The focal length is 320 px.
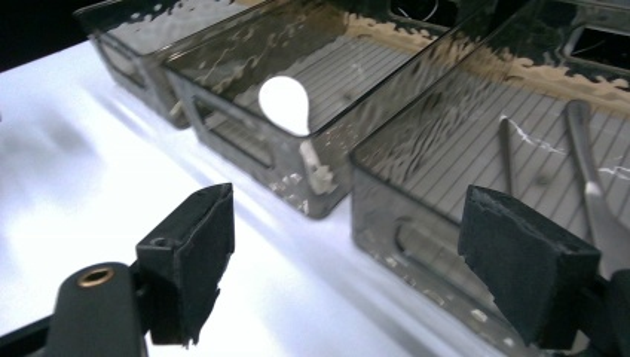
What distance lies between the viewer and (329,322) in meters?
0.179

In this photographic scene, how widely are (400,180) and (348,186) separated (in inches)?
1.49

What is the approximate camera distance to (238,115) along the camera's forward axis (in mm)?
200

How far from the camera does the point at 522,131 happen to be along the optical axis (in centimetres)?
26.7

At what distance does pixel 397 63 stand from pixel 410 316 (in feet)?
0.900

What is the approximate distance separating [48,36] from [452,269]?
653mm

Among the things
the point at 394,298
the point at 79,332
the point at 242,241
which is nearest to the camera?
the point at 79,332

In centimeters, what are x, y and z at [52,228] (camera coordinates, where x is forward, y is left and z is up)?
(24.4, 19.9, -3.8)

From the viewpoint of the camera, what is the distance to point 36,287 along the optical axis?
21.1 cm

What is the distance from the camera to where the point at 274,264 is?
0.676 feet

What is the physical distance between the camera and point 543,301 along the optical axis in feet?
0.220

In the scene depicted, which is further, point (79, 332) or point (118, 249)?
point (118, 249)

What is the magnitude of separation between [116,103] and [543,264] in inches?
15.85

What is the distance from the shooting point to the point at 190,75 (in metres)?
0.274

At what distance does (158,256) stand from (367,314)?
146 millimetres

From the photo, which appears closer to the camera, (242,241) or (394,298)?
(394,298)

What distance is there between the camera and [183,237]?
0.065m

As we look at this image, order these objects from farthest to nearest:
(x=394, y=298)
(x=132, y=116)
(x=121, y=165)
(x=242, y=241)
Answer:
1. (x=132, y=116)
2. (x=121, y=165)
3. (x=242, y=241)
4. (x=394, y=298)

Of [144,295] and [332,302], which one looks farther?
[332,302]

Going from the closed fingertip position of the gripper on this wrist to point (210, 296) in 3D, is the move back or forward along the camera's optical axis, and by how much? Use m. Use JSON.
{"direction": "back", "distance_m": 0.034}

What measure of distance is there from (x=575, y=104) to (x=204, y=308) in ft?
1.099

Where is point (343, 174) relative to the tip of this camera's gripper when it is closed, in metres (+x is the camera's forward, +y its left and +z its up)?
(0.105, -0.011, 0.009)

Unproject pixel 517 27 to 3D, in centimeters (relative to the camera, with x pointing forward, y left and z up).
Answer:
(27.2, -17.2, 12.8)

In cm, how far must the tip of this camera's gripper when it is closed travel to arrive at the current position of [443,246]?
5.9

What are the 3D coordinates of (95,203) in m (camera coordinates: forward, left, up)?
(0.257, 0.175, -0.020)

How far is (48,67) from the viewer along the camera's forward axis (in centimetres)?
42.3

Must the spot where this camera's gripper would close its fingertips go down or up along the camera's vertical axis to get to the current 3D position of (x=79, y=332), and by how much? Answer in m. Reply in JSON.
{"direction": "down", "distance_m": 0.016}
